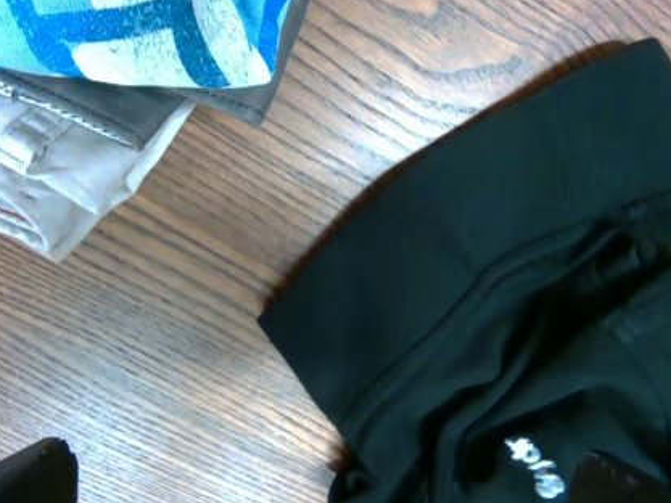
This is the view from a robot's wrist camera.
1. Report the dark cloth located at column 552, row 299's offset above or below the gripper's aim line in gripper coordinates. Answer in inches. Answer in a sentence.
The gripper's vertical error to the dark cloth located at column 552, row 299, expressed in its own frame, is 1.1 inches down.
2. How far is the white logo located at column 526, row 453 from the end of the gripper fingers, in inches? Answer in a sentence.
The white logo located at column 526, row 453 sits 5.5 inches from the gripper's fingertips.
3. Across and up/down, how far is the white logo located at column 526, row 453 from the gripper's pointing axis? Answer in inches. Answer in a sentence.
The alignment correction needed for the white logo located at column 526, row 453 in the end effector's frame is 3.1 inches right and 3.1 inches down.
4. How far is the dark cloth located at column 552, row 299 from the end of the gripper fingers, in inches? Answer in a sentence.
The dark cloth located at column 552, row 299 sits 6.0 inches from the gripper's fingertips.
